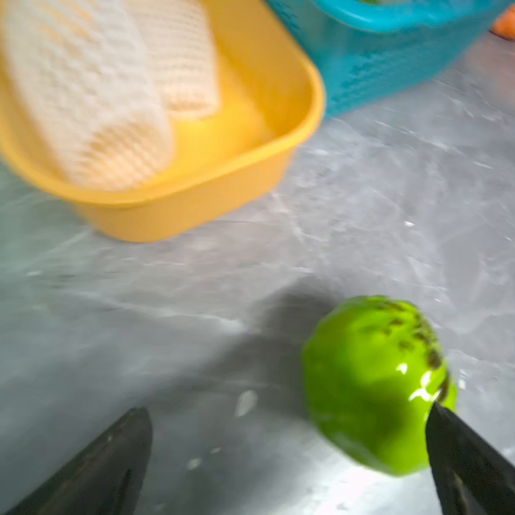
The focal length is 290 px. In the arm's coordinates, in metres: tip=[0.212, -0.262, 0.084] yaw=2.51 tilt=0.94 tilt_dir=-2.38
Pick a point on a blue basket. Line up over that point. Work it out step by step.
Blue basket: at (377, 49)
Spot straight below the gripper: (262, 416)
Offset right in the picture ≈ 0.058 m
Offset up in the picture ≈ 0.210 m
Picture right, in the arm's axes = (cos(yaw), sin(yaw)) = (cos(2.51), sin(2.51)) = (-0.807, 0.590)
Picture up, in the arm's axes = (-sin(yaw), cos(yaw)) = (-0.590, -0.807)
Move = offset right × picture right + offset up × picture up = 0.058 × (-0.807, 0.590) + 0.210 × (-0.590, -0.807) = (-0.171, -0.135) m
Goal = tip + move = (0.212, -0.262) + (-0.171, -0.135) = (0.041, -0.397) m
Length of the move = √((-0.171)² + (-0.135)²) = 0.218 m
Lined up to begin with (within 0.02 m)? 0.218 ≥ 0.02, so no
